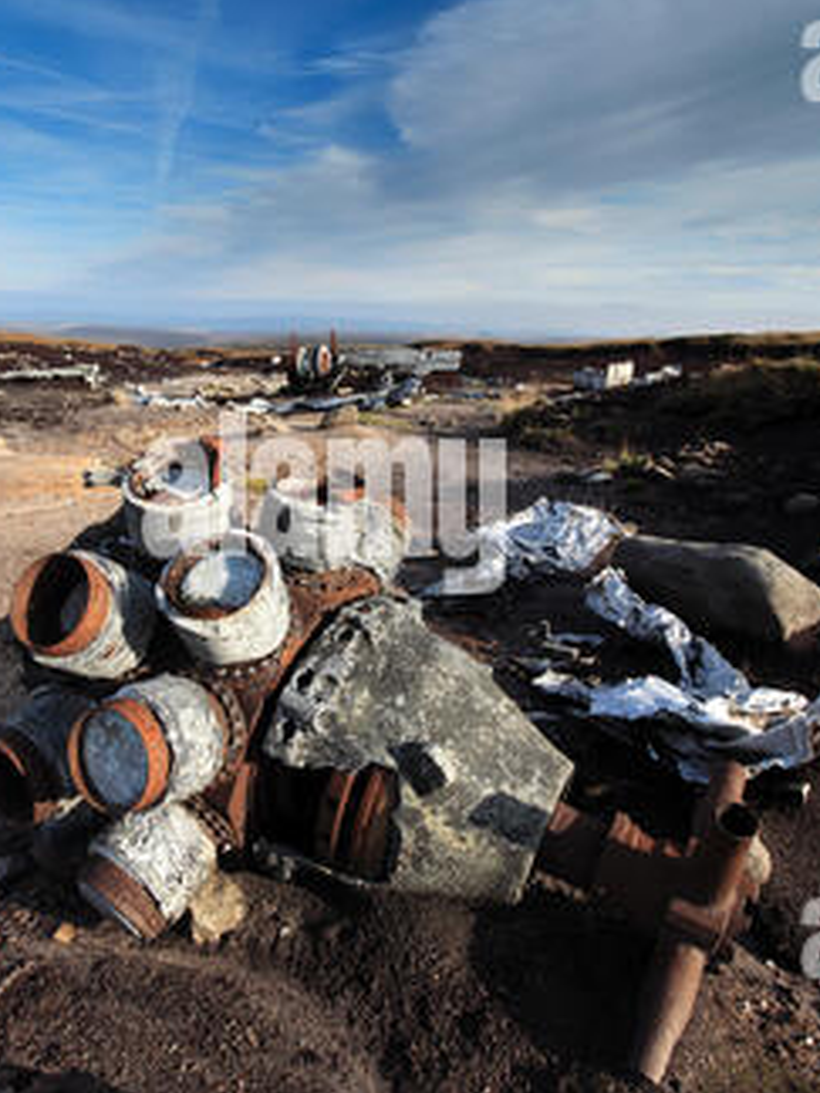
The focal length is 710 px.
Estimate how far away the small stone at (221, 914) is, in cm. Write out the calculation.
Edge pixels: (218, 872), (218, 946)
True size ~ 37.0 cm
Size in pixels = 946 - 872 = 74 px
Distance from the camera = focal length * true size / size in pixels = 710 * 37.0 / 74 = 355.0 cm
